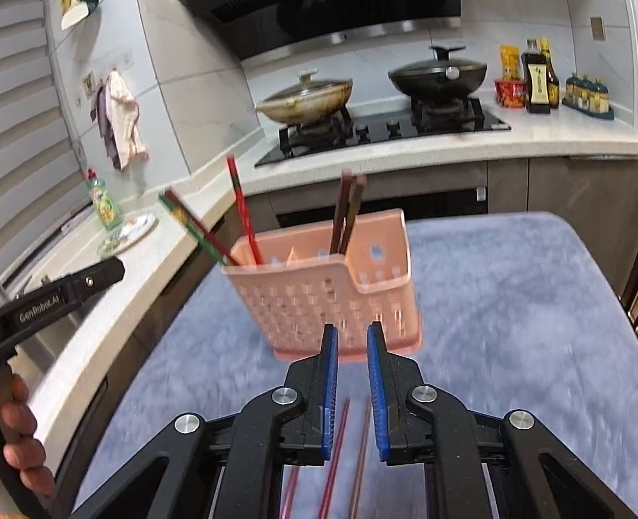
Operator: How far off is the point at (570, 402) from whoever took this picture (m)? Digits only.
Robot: 0.209
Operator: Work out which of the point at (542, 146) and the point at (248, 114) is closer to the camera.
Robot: point at (542, 146)
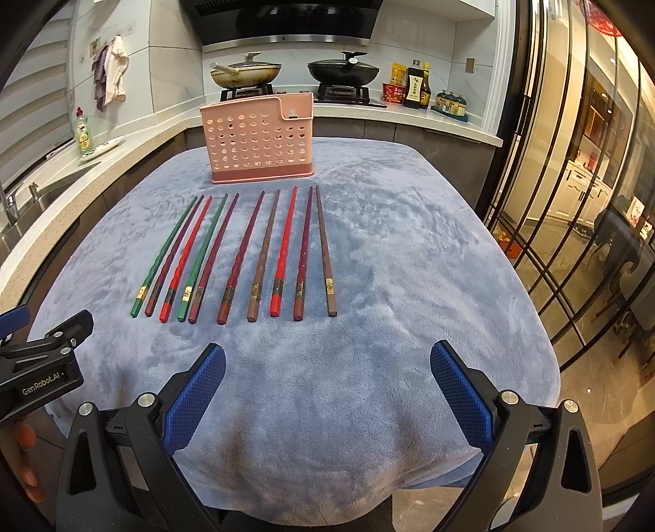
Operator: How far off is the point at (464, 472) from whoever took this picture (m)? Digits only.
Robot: 0.121
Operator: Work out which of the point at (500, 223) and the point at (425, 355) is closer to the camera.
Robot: point at (425, 355)
